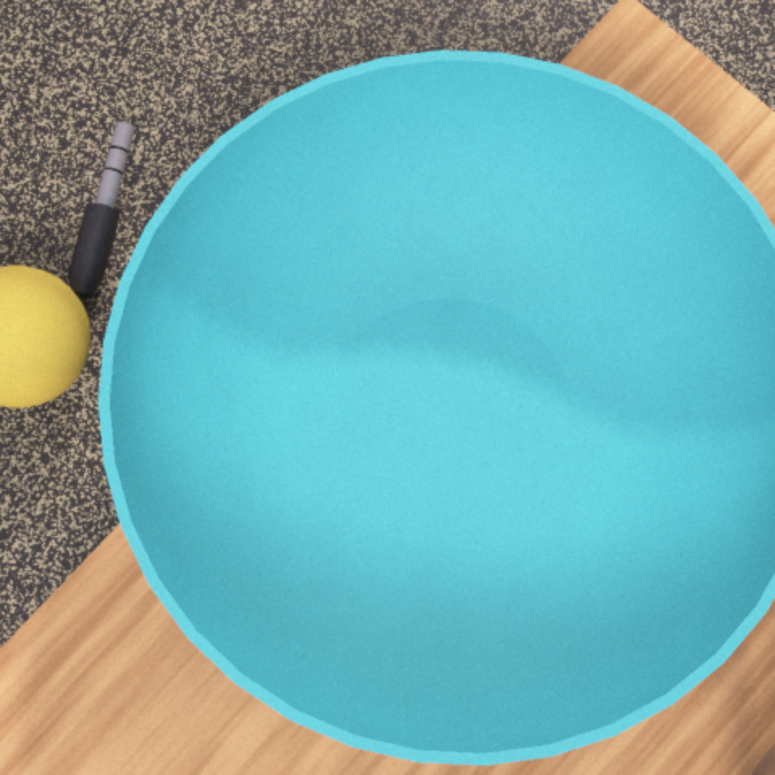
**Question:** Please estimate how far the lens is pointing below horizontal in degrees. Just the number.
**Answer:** 78

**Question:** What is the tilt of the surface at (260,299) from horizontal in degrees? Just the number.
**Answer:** 38

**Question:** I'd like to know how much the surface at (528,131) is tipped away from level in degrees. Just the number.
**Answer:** 57

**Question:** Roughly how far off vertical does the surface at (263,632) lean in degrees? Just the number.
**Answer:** 37

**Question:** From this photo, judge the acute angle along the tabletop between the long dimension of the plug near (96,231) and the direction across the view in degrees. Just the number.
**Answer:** 78

